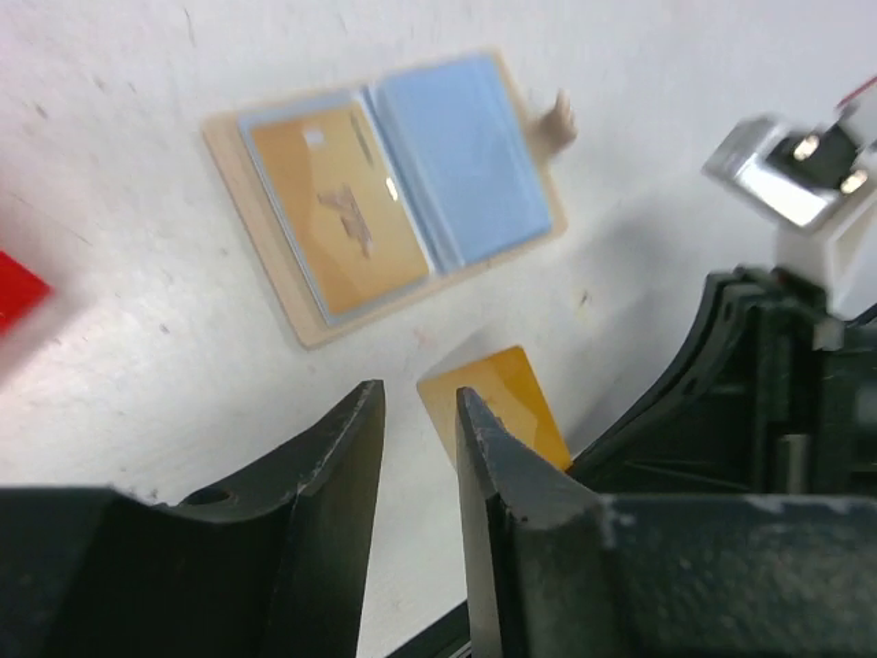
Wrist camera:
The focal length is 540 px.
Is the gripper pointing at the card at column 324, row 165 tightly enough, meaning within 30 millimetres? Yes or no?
no
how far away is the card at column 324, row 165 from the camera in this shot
about 236 millimetres
